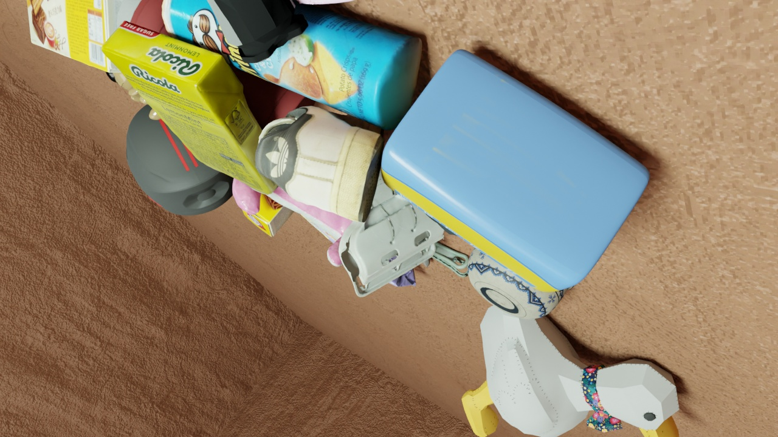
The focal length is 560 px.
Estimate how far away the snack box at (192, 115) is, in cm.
54.5
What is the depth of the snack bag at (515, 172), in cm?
44.7
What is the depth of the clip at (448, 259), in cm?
74.9
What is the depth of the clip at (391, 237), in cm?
64.2
